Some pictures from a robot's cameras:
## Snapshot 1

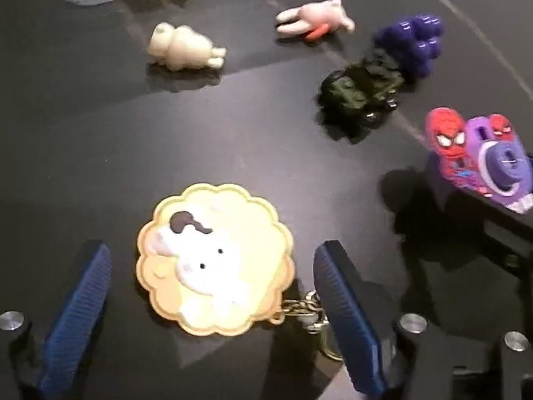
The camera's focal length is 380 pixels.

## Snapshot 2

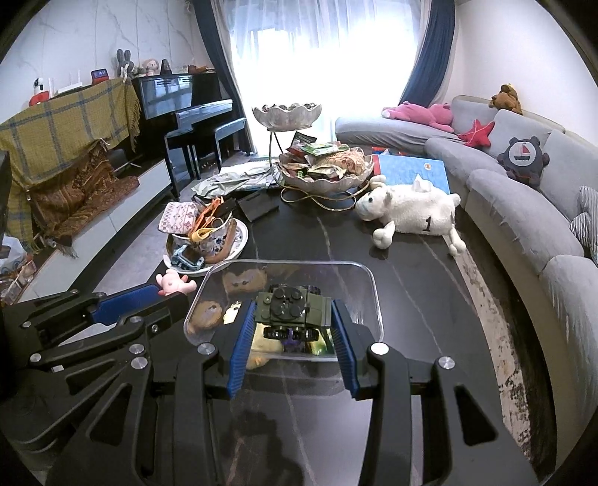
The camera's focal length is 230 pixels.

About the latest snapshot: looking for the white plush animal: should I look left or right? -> Right
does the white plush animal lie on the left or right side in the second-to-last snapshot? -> Left
